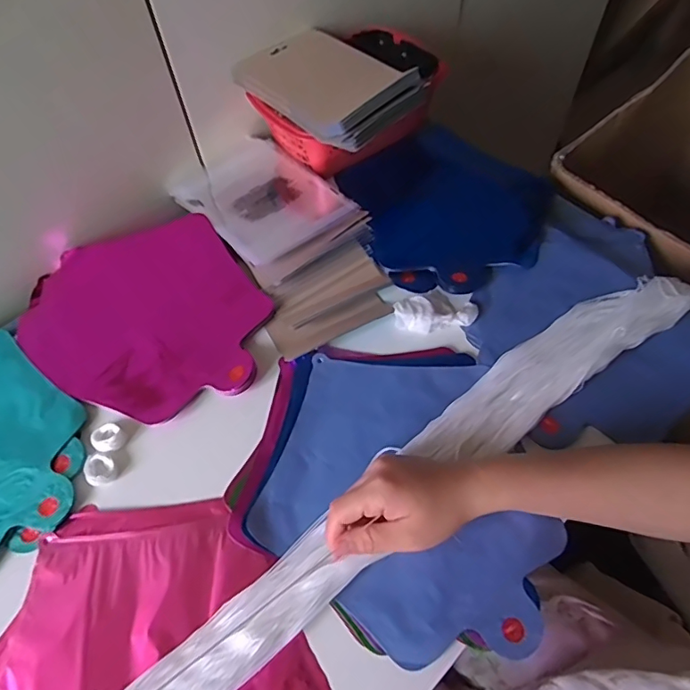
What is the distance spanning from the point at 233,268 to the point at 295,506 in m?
0.251

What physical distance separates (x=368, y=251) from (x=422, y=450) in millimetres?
232

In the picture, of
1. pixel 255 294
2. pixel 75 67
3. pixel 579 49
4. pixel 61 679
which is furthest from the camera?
pixel 579 49

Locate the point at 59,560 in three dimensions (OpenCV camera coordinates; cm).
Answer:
(-22.0, 16.6, 40.0)

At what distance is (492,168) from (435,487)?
0.427 m

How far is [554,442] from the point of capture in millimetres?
446

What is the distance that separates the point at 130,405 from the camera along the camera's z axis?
0.468m

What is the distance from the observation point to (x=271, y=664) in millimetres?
360

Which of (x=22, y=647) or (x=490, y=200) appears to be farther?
(x=490, y=200)

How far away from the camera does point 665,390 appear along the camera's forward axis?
0.464 metres

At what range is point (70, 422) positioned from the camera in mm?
458

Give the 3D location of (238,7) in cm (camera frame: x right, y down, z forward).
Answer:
(-11.8, -37.3, 57.4)

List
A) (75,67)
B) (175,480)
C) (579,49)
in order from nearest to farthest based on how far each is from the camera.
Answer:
(175,480) < (75,67) < (579,49)

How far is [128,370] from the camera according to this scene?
48.6 cm

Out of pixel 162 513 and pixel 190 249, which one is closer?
pixel 162 513

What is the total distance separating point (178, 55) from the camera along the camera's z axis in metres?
0.590

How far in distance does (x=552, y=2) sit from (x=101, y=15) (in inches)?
28.84

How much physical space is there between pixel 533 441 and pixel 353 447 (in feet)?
0.506

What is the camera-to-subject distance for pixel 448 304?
1.694 ft

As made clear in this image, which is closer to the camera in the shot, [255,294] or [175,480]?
[175,480]

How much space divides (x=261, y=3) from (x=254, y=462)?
1.634 feet

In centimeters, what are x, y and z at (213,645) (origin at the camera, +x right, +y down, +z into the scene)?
(-9.0, 20.6, 35.6)

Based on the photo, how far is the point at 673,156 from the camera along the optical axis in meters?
1.057
